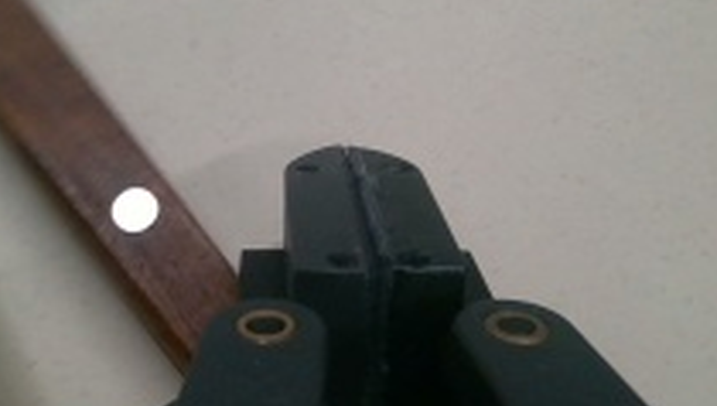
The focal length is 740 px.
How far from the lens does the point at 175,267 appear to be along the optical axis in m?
0.10

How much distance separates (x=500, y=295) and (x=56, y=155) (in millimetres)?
75

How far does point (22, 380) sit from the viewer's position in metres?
0.10

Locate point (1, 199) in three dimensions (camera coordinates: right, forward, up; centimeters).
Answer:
(-5.5, 10.9, 0.1)

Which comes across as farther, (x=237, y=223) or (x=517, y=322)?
(x=237, y=223)

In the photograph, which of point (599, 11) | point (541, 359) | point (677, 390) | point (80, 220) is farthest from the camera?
point (599, 11)

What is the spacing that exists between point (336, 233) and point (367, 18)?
0.222 feet

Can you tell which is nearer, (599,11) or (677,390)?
(677,390)

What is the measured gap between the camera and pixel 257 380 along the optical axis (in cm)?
6.3

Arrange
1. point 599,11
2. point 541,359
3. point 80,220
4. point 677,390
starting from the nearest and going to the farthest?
point 541,359 → point 80,220 → point 677,390 → point 599,11

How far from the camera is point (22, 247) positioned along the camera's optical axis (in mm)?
107

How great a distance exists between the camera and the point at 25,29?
110mm

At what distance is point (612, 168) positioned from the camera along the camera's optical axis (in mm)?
144

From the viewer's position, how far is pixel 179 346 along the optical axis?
97mm

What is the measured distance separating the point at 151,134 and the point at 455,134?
2.13 inches

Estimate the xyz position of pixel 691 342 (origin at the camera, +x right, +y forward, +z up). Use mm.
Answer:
(57, 135, -24)

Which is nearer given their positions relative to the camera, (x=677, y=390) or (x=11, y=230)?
(x=11, y=230)

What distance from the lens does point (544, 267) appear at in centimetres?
13.2

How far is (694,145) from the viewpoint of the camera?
0.15 metres

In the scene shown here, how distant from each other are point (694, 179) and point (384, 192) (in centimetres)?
8.3

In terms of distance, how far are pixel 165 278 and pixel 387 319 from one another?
3.8 centimetres

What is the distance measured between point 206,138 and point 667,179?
0.09 m

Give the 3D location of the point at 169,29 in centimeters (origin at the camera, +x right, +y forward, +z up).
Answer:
(-3.4, 12.7, 3.1)
